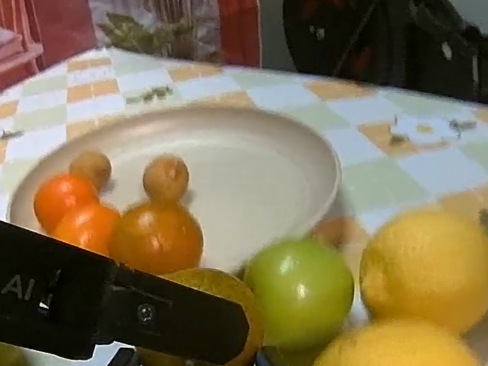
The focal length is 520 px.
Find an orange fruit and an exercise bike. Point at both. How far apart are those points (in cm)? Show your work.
Orange fruit: at (67, 191), depth: about 28.6 cm
Exercise bike: at (366, 14), depth: about 110.7 cm
Offset across the image: about 68.5 cm
Depth offset = 110.7 - 28.6 = 82.1 cm
Total distance = sqrt(offset across the image^2 + depth offset^2) = sqrt(68.5^2 + 82.1^2) = 106.9 cm
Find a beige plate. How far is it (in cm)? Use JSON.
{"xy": [264, 178], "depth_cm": 32.4}
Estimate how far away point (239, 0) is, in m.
1.09
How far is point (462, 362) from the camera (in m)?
0.14
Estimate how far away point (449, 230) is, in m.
0.19
